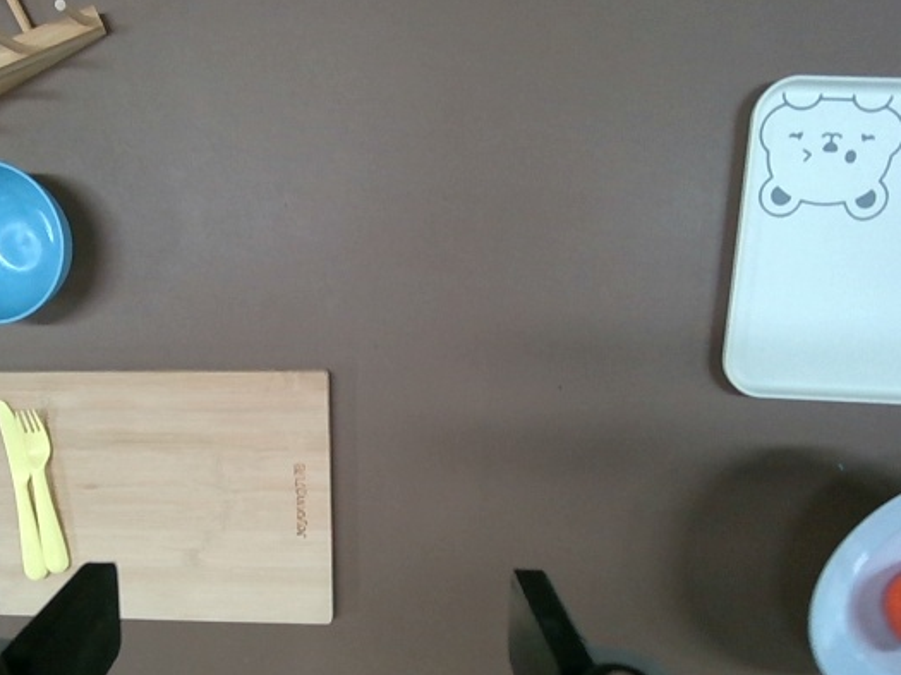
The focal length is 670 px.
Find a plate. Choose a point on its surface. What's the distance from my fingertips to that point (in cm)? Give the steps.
Where the fingertips would meet: pixel (315, 606), depth ≈ 16.4 cm
Plate: pixel (816, 296), depth ≈ 56.4 cm
Forward = object depth - fingertip depth = 56.4 - 16.4 = 40.0 cm
Right of the fingertips ≈ 40.3 cm
Down from the fingertips ≈ -11.2 cm
Total distance = √(forward² + right² + down²) = √(40.0² + 40.3² + (-11.2)²) = 57.9 cm
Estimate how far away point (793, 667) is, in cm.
61.5
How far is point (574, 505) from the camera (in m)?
0.60
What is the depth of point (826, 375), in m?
0.57
